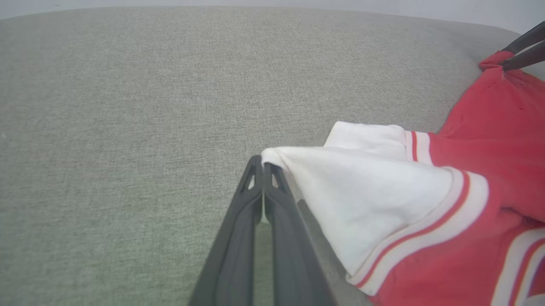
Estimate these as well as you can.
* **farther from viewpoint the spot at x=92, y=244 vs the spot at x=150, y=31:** spot at x=150, y=31
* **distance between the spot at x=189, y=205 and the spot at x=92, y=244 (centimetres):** 5.4
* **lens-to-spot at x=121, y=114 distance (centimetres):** 15.7
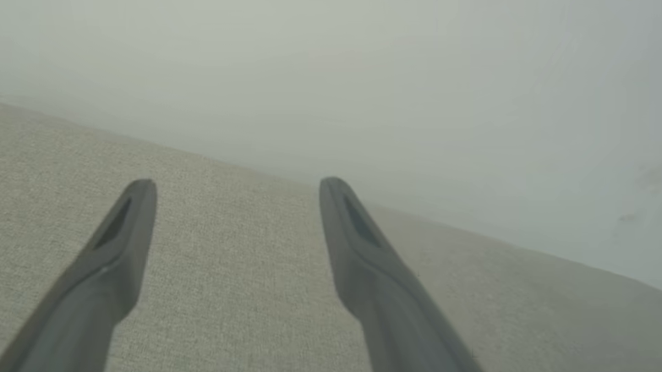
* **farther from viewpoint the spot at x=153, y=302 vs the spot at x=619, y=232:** spot at x=619, y=232
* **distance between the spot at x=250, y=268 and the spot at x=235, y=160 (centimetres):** 37.9
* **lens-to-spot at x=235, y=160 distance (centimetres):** 67.2
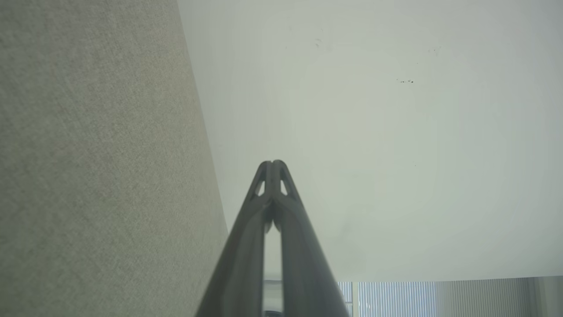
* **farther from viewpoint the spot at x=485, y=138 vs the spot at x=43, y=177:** spot at x=485, y=138
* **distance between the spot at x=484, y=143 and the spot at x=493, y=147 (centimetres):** 3.6
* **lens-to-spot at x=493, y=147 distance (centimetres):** 60.1
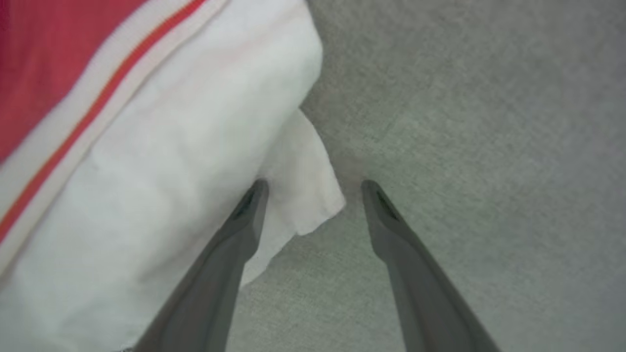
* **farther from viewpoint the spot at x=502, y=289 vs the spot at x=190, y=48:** spot at x=502, y=289
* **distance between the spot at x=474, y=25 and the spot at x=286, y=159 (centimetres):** 8.9
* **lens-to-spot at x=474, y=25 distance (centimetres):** 8.7
